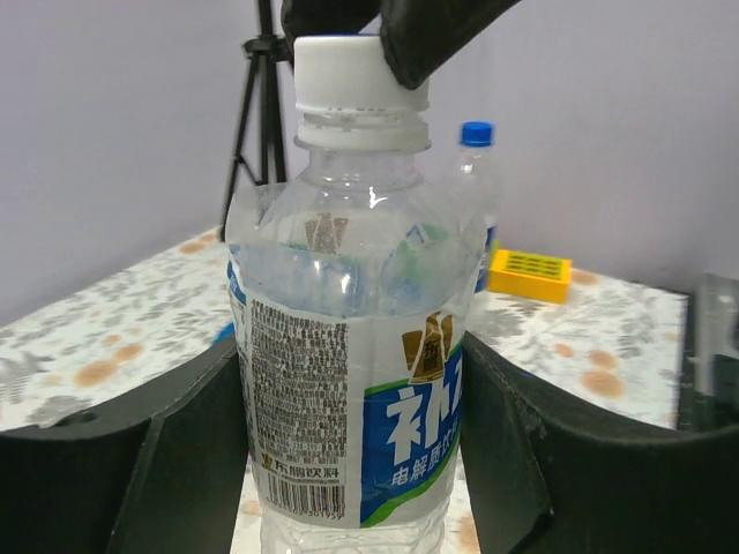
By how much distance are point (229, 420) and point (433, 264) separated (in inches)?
2.46

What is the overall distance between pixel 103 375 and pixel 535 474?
0.510 m

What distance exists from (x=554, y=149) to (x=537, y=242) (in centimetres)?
14.9

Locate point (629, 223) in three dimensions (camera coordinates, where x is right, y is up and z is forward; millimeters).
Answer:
(385, 83, 641)

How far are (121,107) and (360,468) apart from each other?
2.249 ft

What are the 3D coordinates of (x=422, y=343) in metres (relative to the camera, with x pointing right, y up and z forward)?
(0.013, -0.013, 0.097)

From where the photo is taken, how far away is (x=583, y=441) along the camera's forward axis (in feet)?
0.198

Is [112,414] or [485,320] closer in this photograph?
[112,414]

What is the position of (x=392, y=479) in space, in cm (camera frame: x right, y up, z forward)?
(0.8, -4.7, 10.7)

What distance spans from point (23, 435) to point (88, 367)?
52.3cm

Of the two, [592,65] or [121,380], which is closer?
[121,380]

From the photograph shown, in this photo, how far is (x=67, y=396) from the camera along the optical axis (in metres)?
0.454

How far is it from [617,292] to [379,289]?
0.612 m

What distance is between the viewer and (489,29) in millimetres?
623

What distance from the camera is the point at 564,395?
3.57 inches

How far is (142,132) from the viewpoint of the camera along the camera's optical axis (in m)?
0.666

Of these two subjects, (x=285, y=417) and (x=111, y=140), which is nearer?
(x=285, y=417)

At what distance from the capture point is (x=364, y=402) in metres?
0.098

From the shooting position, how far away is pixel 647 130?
579mm

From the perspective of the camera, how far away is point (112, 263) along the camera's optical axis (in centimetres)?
68.0

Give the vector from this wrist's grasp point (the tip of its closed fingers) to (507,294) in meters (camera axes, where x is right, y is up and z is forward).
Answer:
(0.197, 0.000, 0.452)

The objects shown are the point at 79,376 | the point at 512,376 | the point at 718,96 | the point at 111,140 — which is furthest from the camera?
the point at 111,140

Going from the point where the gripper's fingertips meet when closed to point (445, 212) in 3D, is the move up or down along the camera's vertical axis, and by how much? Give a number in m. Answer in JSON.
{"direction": "up", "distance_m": 0.034}

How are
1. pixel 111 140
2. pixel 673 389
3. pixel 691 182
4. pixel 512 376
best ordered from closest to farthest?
pixel 512 376
pixel 673 389
pixel 691 182
pixel 111 140

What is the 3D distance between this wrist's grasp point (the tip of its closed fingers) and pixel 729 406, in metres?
0.434

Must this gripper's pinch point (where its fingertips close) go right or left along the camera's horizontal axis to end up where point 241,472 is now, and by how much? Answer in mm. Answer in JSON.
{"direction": "left", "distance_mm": 31}

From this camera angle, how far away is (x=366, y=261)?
9.1 cm
